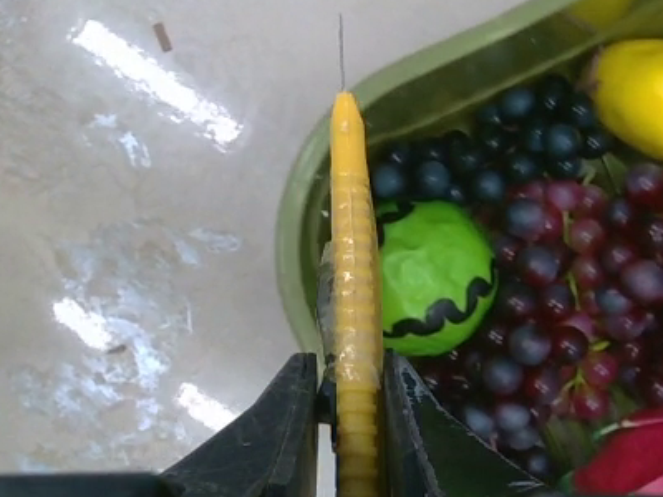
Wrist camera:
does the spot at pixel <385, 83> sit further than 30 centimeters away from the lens no
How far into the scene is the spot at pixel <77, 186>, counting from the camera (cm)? around 41.2 centimeters
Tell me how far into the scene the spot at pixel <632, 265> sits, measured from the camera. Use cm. around 30.6 centimeters
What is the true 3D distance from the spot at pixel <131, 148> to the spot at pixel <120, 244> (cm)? around 6.0 centimeters
